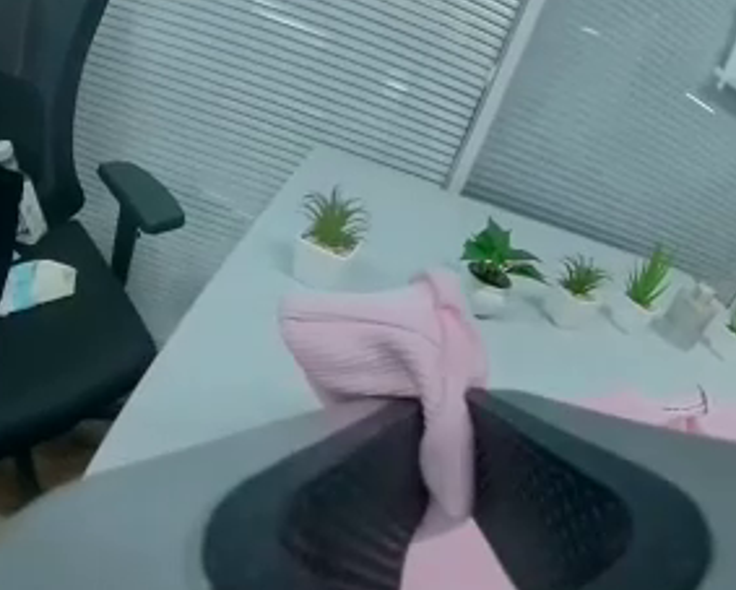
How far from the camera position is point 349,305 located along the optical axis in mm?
120

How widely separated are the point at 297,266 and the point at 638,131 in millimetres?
866

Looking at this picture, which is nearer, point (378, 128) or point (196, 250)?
point (378, 128)

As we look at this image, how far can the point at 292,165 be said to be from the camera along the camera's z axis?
2.719 ft

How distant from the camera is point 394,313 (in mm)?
119

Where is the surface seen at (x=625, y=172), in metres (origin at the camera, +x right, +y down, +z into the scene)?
(0.628, -0.279, 0.796)

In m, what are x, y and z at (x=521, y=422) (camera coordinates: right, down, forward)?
(0.036, 0.032, 0.092)

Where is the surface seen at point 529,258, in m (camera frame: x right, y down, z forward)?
(0.177, -0.036, 0.407)

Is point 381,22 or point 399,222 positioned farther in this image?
point 381,22

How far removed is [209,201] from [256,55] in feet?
1.153

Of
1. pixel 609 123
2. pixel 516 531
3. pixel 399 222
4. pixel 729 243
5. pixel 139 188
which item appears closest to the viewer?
pixel 516 531

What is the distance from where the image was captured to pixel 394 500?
104 millimetres

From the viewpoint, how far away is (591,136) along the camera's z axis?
29.62 inches

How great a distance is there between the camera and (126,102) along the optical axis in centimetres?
76.3

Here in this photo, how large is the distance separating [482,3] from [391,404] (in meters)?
0.805

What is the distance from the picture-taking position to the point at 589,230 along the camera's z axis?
2.912 ft

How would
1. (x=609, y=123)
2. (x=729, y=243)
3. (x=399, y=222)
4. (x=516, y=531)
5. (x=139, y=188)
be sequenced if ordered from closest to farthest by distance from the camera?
(x=516, y=531) < (x=399, y=222) < (x=139, y=188) < (x=609, y=123) < (x=729, y=243)

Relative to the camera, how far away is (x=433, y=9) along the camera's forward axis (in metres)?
0.624

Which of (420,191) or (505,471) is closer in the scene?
(505,471)

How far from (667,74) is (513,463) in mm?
1012

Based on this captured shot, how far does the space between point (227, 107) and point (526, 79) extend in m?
0.649

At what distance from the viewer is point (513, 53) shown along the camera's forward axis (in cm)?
64.7

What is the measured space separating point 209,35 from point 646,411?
3.147 feet
